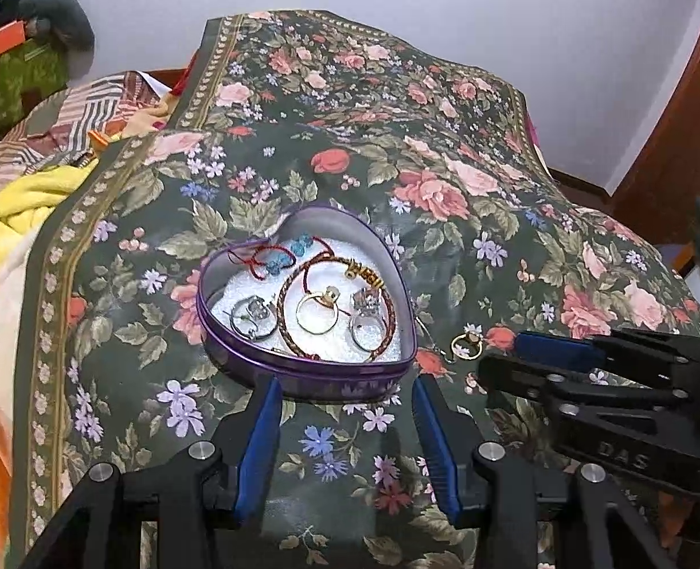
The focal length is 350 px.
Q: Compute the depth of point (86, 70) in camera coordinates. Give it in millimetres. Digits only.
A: 999
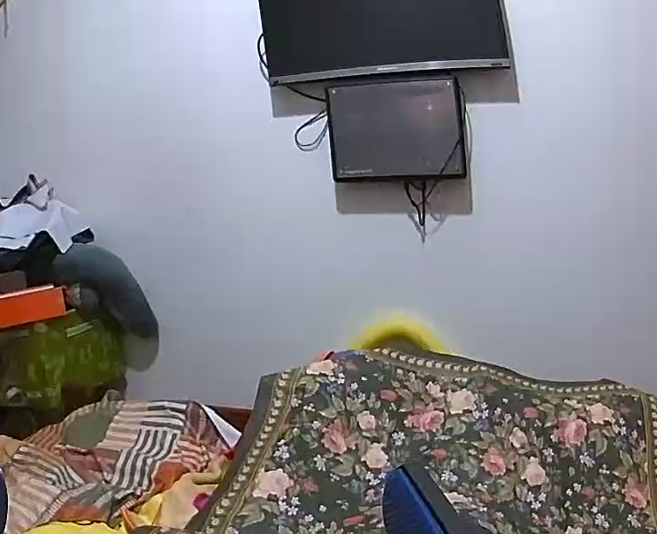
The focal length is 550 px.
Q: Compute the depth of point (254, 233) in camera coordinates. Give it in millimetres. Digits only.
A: 1737
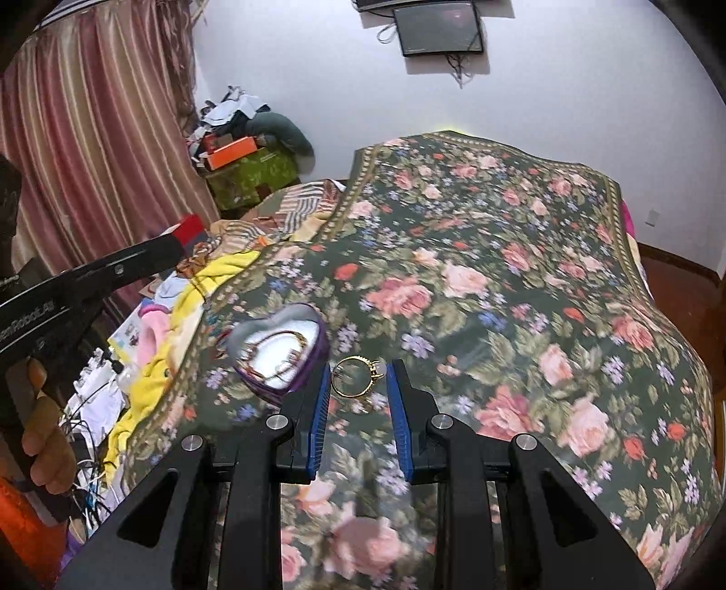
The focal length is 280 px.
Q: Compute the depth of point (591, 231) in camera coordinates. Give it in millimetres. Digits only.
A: 449
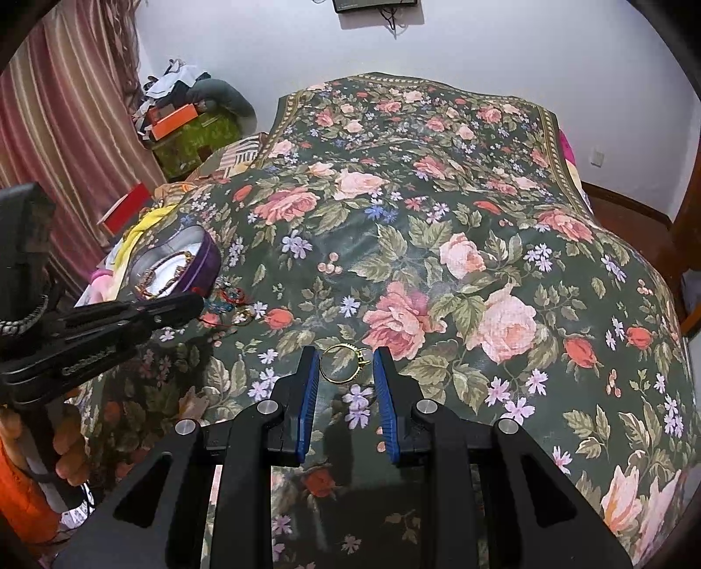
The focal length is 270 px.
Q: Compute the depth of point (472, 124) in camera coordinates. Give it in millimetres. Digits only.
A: 470
